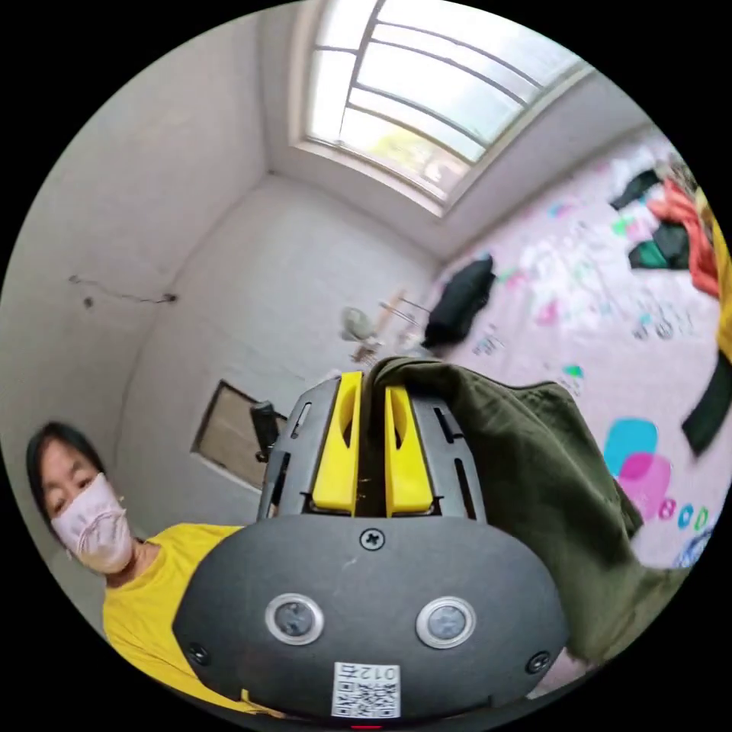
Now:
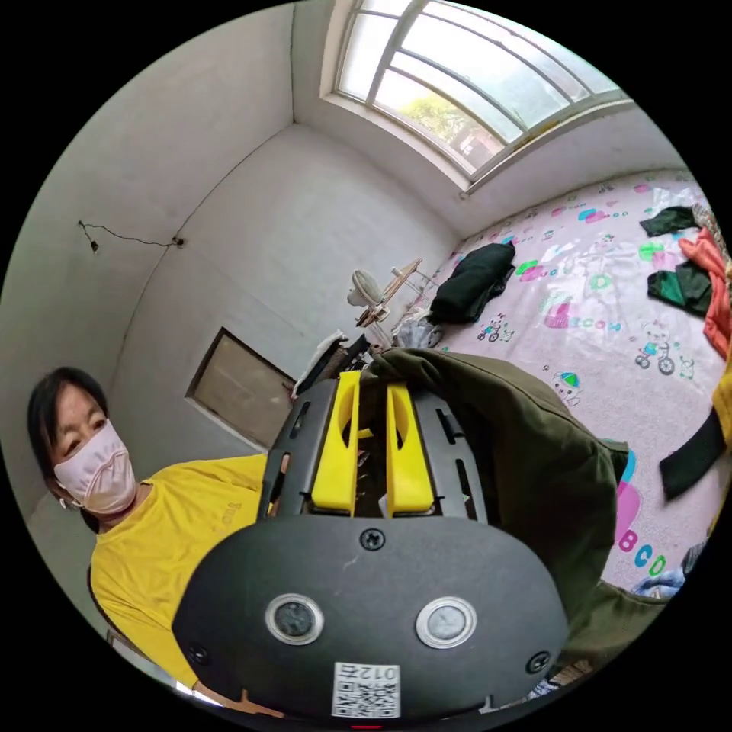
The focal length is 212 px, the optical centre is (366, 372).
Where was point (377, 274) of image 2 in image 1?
[366, 308]
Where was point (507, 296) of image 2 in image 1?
[495, 307]
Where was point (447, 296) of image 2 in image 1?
[436, 319]
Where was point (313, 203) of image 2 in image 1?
[295, 249]
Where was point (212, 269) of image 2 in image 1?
[205, 322]
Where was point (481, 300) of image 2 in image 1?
[469, 315]
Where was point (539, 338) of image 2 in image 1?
[534, 340]
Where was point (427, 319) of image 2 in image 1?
[421, 345]
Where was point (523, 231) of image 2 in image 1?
[499, 242]
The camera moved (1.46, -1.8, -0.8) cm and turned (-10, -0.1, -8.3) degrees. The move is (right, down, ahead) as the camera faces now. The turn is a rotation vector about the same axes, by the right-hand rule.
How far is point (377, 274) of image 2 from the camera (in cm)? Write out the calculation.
Match in image 1: (366, 308)
Lens distortion: small
Without the rotation = (366, 308) rotated by (10, 0.1, 8.3) degrees = (379, 266)
Disparity in y = 266 - 274 = -8 px, too small to triangulate
Estimated depth ≈ 229.8 cm
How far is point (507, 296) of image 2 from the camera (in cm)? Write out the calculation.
Match in image 1: (495, 307)
Lens distortion: too large to triangulate
Estimated depth ≈ 112.6 cm
